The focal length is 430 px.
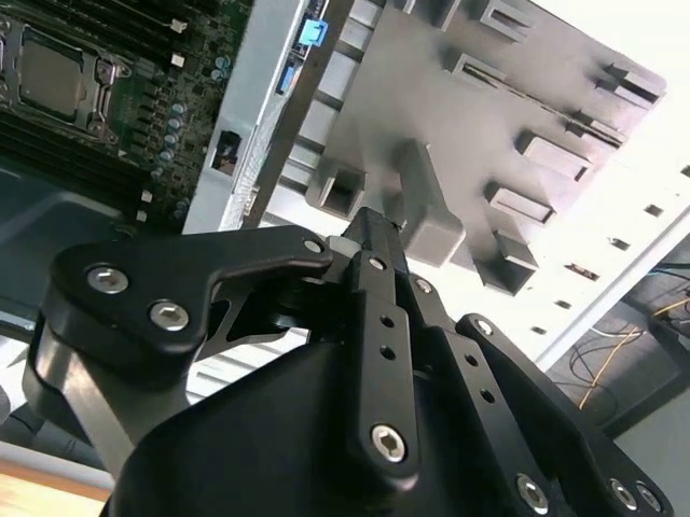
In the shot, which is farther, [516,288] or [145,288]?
[516,288]

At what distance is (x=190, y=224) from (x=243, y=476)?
168 mm

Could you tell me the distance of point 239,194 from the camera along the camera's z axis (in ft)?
0.78

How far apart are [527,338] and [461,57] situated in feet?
1.01

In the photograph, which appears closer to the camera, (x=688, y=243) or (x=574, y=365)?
(x=688, y=243)

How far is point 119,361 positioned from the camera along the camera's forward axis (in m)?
0.07

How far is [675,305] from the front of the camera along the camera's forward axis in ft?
4.53

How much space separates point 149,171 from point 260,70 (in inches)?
8.86

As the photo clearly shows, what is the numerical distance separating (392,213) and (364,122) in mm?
84

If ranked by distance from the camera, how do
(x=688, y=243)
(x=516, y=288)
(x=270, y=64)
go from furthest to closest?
(x=688, y=243), (x=516, y=288), (x=270, y=64)

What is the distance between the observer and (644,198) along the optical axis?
373mm

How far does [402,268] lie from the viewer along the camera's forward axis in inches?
5.37

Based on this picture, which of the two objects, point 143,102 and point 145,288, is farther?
point 143,102

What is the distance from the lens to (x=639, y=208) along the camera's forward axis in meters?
0.38

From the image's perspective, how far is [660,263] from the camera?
1.25 metres

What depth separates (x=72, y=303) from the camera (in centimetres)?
6.8

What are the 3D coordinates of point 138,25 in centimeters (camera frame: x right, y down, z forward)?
(-14.3, -16.0, 29.4)

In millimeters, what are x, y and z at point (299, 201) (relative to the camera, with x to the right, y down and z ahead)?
(-40, -48, 386)

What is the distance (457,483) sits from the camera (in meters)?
0.07

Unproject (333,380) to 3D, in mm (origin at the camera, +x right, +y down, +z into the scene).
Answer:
(-2, 24, 82)

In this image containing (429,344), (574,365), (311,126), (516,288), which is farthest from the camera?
(574,365)

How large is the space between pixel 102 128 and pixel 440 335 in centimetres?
33.4

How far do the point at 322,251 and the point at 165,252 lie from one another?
0.142 ft
